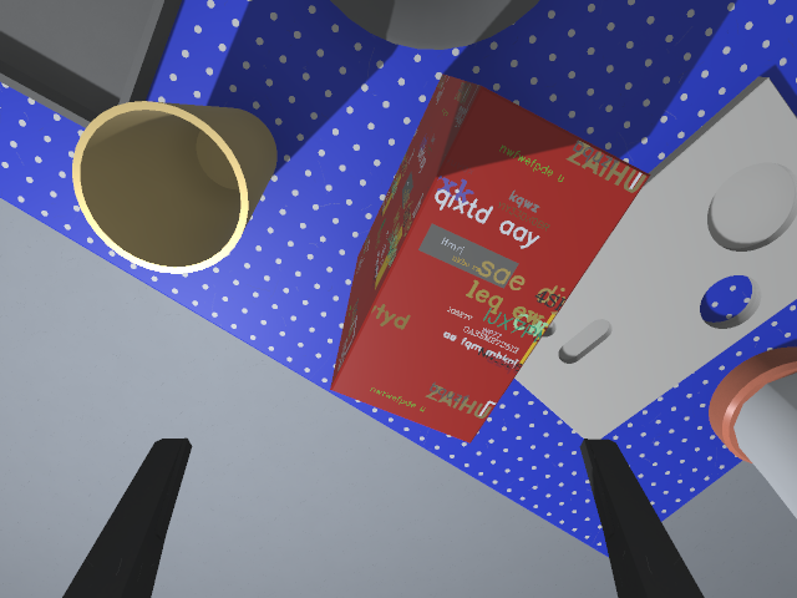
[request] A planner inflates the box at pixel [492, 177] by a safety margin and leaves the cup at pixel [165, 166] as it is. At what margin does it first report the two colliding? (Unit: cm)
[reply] About 6 cm
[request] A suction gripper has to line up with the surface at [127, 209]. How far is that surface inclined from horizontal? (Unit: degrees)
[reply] About 84°
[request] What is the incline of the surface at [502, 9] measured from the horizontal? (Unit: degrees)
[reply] About 25°
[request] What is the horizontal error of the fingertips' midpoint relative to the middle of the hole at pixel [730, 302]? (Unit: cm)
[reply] About 22 cm
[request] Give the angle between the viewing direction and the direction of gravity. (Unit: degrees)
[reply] About 25°
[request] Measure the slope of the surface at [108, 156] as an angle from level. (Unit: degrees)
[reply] About 84°
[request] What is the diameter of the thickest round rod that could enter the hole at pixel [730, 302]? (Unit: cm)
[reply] About 4 cm
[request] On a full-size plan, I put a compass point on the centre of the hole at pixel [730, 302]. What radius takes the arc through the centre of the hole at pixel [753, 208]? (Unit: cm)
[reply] About 6 cm
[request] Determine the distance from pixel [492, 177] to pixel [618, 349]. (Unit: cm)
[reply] About 23 cm
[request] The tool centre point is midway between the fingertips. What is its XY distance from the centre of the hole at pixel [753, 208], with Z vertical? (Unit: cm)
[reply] About 21 cm
